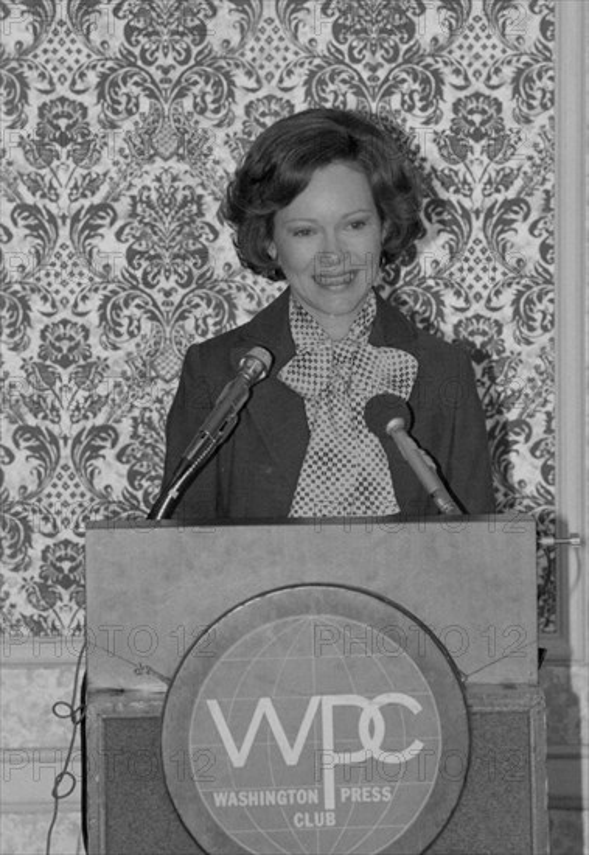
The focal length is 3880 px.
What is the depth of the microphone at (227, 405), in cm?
468.4
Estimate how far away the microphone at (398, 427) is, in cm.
463.1
